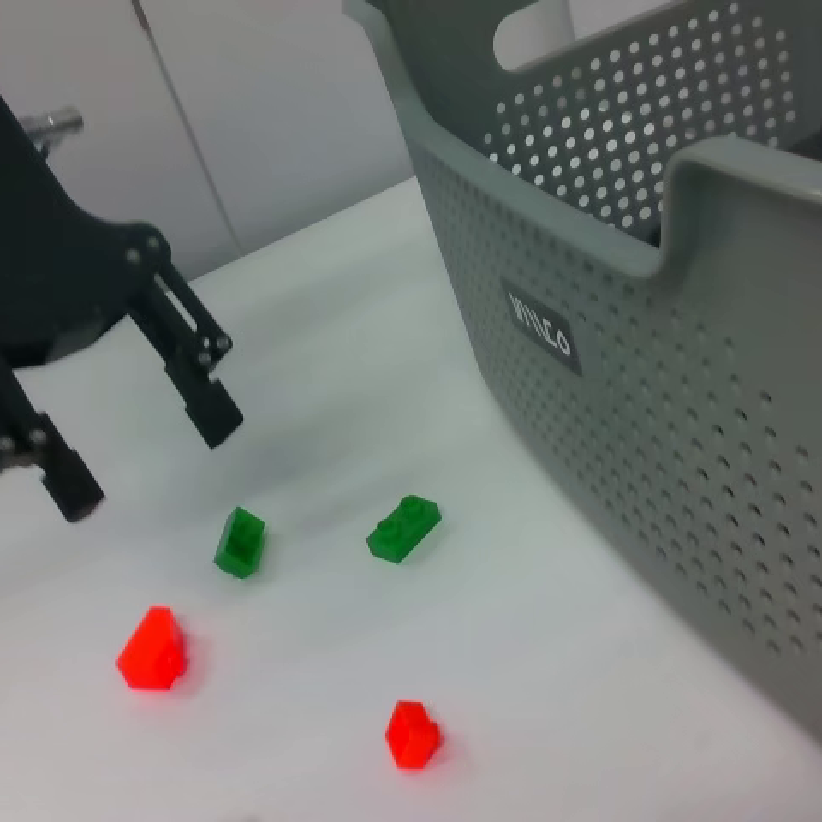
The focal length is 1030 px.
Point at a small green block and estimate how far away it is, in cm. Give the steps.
Pixel: (413, 521)
Edge pixels: (377, 555), (431, 502)
Apparent size = √((431 − 377)² + (555 − 502)²) = 76 px
Actual size ≈ 3.4 cm
Distance from the camera = focal length × actual size / apparent size = 1030 × 3.4 / 76 = 46.1 cm
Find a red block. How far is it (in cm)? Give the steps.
Pixel: (153, 660)
Edge pixels: (135, 688), (177, 623)
Apparent size = √((177 − 135)² + (688 − 623)²) = 77 px
Actual size ≈ 3.1 cm
Distance from the camera = focal length × actual size / apparent size = 1030 × 3.1 / 77 = 41.5 cm
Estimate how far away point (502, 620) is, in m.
0.395
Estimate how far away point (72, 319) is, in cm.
36.1
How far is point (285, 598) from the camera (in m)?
0.449
